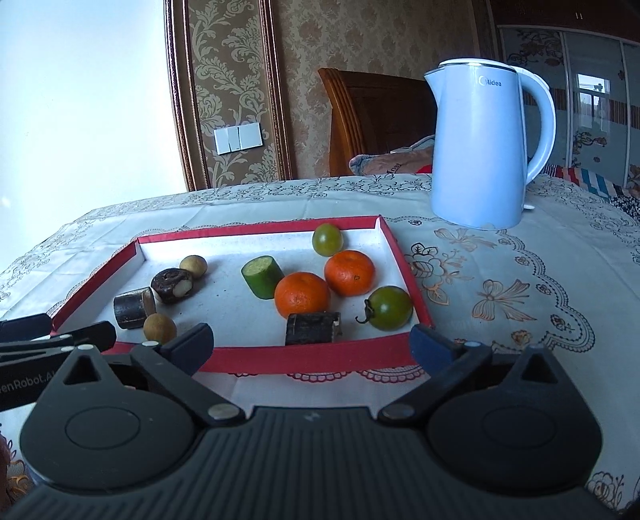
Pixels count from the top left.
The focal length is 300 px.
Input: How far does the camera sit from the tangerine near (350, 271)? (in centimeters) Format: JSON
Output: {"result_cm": 24.7}
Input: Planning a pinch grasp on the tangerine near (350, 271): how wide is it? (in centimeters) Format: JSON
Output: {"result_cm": 4.4}
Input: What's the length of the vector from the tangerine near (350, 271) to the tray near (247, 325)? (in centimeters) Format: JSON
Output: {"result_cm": 9.6}
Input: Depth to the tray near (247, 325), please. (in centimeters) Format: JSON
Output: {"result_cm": 23.7}
